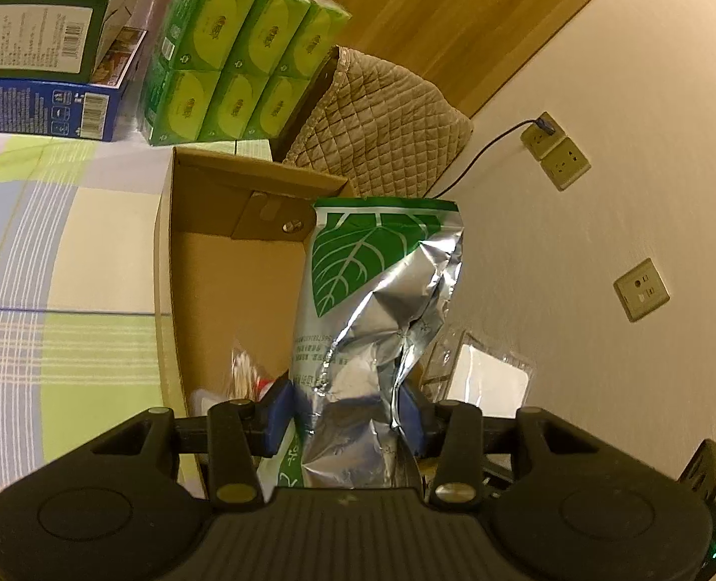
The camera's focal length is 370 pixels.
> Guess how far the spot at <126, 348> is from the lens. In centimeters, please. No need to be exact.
32 centimeters
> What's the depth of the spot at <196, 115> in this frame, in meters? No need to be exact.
0.46 meters
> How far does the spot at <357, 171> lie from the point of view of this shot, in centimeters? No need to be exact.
80 centimeters
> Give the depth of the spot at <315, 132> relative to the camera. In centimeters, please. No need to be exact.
68 centimeters
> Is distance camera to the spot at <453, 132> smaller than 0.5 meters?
no
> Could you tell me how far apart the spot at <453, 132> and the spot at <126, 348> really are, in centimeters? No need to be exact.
78 centimeters
